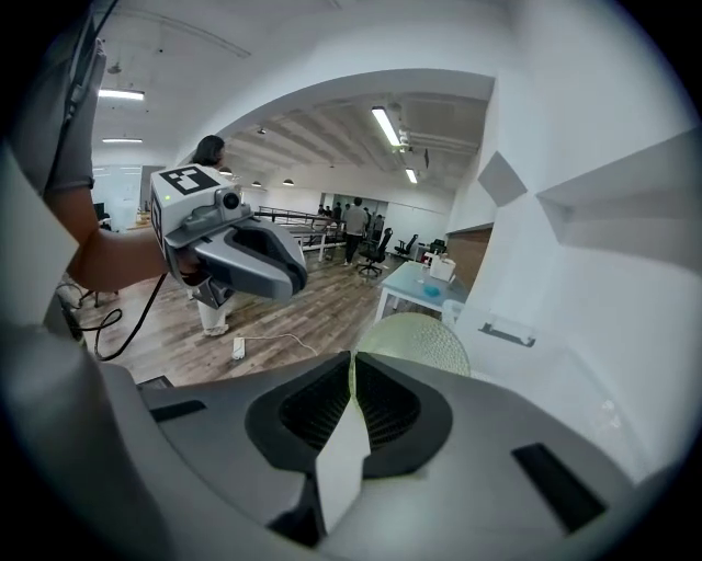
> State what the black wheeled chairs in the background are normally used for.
They are normally used for sitting on, typically while working at a desk.
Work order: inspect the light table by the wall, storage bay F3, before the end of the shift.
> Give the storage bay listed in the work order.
The storage bay listed is F3.
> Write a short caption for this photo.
Gripper's-eye view of a busy workspace
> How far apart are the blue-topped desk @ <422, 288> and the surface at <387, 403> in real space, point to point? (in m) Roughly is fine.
1.43 metres
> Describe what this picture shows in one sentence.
A fisheye view over a grey gripper with black jaws shows another hand-held gripper on the left, with people, tables and office chairs in a white room with a wood-look floor.
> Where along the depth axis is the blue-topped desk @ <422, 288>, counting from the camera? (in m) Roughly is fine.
1.37 metres
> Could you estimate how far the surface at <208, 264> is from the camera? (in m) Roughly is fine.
0.12 metres
